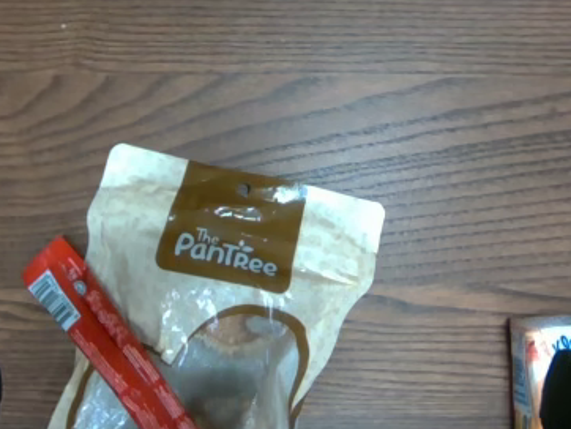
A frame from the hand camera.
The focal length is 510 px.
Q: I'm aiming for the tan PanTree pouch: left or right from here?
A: left
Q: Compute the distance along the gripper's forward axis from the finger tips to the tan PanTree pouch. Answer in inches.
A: 5.9 inches
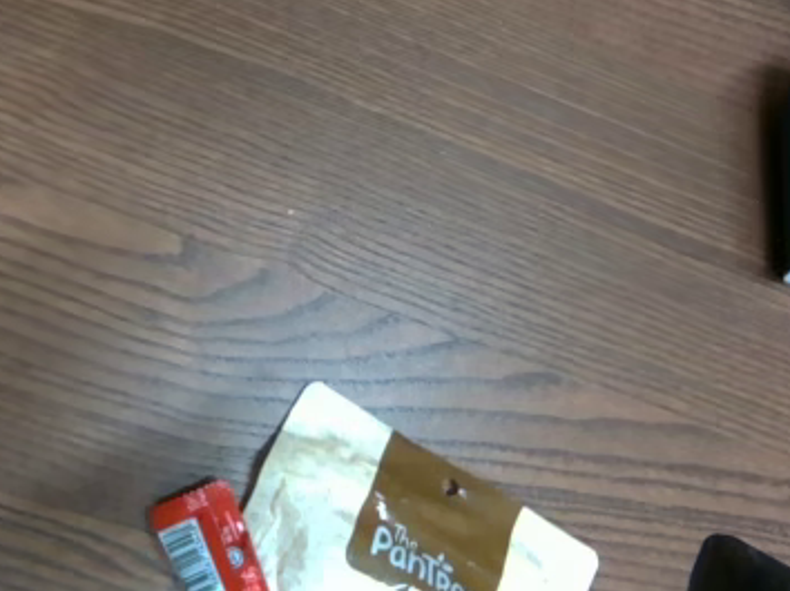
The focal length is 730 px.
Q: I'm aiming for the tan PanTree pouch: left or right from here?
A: right
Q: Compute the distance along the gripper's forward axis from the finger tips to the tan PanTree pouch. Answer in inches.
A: 5.6 inches
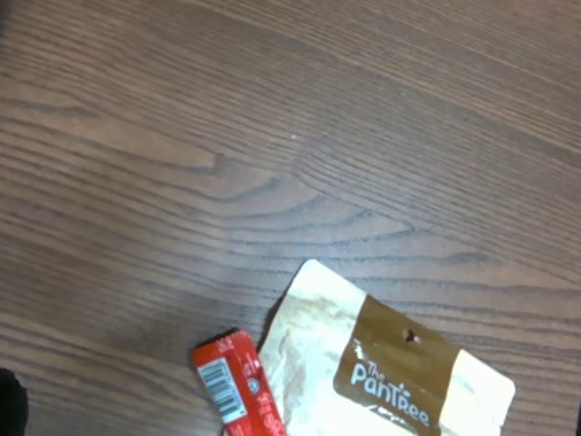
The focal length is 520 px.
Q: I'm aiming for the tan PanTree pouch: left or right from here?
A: right
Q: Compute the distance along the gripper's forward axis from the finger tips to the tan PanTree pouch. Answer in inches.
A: 5.6 inches
